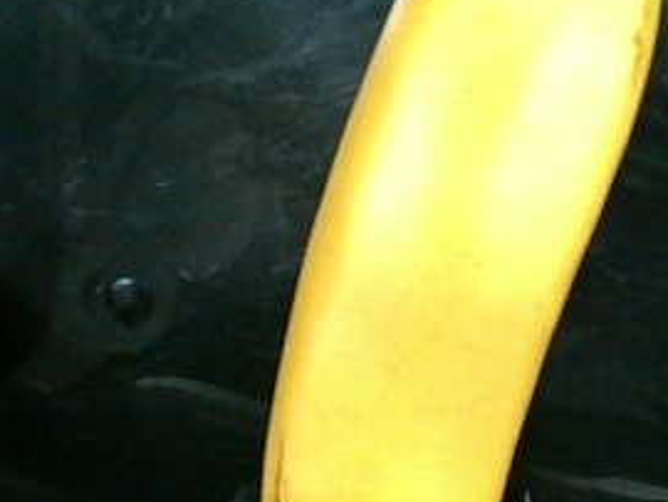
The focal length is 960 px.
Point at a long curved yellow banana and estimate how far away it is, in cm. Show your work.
Position in the image: (446, 327)
Opposite edges: (300, 271), (549, 336)
Size in the image = √((549 - 300)² + (336 - 271)²) = 257 px
Physical size ≈ 3.1 cm
Depth = focal length · physical size / size in the image = 960 · 3.1 / 257 = 11.6 cm
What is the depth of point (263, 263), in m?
0.181
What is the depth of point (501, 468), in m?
0.119
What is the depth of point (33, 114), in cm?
17.8
